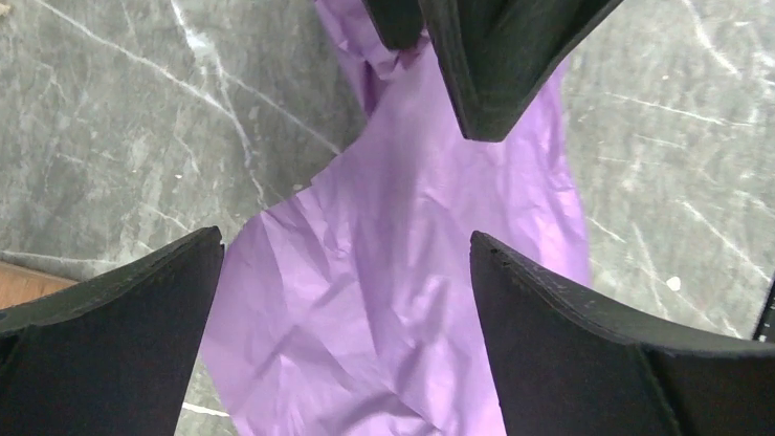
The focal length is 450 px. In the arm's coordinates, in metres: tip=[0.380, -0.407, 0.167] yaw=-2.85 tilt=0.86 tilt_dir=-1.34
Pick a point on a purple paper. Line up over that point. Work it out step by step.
Purple paper: at (346, 354)
Where the gripper would land: (337, 206)
Offset right in the picture ≈ 0.005 m
Offset up in the picture ≈ -0.071 m
Picture right, in the arm's axes = (cos(yaw), sin(yaw)) = (cos(-2.85), sin(-2.85)) = (-0.958, -0.287)
Picture up, in the arm's axes = (-sin(yaw), cos(yaw)) = (0.287, -0.958)
Move = offset right × picture right + offset up × picture up = 0.005 × (-0.958, -0.287) + (-0.071) × (0.287, -0.958) = (-0.025, 0.067) m
Goal = tip + move = (0.380, -0.407) + (-0.025, 0.067) = (0.355, -0.340) m
Length of the move = √((-0.025)² + 0.067²) = 0.072 m
Lined up to begin with (within 0.02 m)? 0.072 ≥ 0.02, so no
